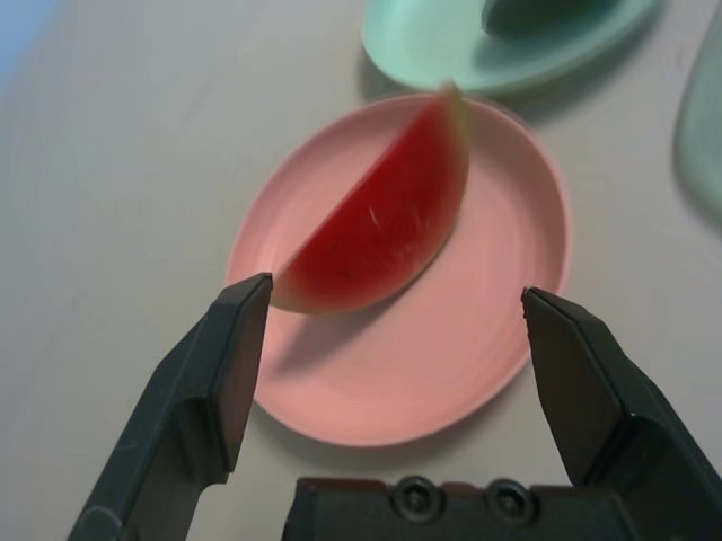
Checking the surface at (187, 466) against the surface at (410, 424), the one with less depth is the surface at (187, 466).
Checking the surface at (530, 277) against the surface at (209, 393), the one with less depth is the surface at (209, 393).
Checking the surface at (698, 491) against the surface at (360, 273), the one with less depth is the surface at (698, 491).
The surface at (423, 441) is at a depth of 20.8 cm.
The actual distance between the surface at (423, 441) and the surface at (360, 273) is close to 8.5 cm.
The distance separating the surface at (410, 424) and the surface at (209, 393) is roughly 14.2 cm.
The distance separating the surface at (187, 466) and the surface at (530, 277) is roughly 17.0 cm.
